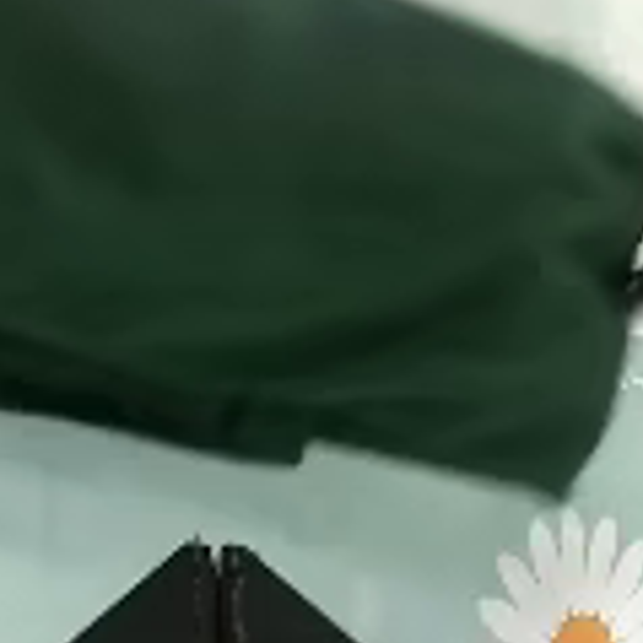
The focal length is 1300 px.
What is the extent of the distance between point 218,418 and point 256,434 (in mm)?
16

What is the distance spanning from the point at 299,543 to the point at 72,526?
3.27 inches

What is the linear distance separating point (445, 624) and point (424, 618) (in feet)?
0.033

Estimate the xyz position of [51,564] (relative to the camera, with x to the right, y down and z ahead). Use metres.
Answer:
(-0.080, 0.072, 0.377)

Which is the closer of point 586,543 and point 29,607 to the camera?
point 29,607

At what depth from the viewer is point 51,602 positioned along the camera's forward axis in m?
0.375

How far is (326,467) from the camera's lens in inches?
17.35

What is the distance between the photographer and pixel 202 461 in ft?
1.352

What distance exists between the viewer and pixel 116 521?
39.1 centimetres

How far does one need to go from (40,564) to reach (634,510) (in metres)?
0.259

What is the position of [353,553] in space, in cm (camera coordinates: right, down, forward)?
(1.1, 8.0, 44.3)

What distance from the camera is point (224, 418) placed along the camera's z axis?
416mm

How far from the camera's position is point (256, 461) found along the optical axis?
42.4 centimetres

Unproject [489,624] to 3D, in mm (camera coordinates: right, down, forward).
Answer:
(61, 111, 475)

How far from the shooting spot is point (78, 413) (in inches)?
15.25

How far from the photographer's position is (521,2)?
1.718 ft

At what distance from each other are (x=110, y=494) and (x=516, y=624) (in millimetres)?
175

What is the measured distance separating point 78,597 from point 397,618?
0.402ft

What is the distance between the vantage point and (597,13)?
54.9 centimetres
